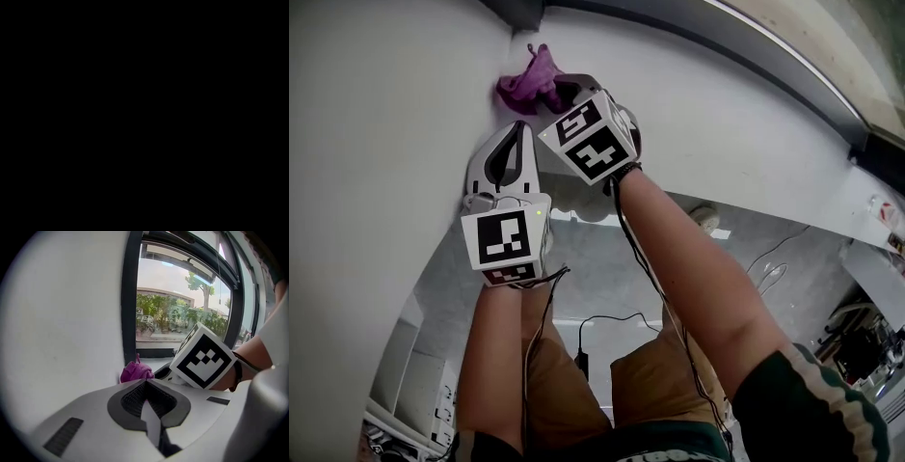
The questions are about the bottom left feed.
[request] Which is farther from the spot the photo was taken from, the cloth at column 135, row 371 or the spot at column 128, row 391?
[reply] the cloth at column 135, row 371
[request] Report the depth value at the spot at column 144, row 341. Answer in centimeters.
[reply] 37.5 centimeters
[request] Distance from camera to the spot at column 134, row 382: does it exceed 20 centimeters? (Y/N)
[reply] N
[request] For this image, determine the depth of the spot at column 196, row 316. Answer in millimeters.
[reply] 374 millimeters
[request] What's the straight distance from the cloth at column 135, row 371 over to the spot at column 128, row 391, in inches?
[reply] 3.3 inches
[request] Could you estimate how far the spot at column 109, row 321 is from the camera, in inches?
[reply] 4.4 inches
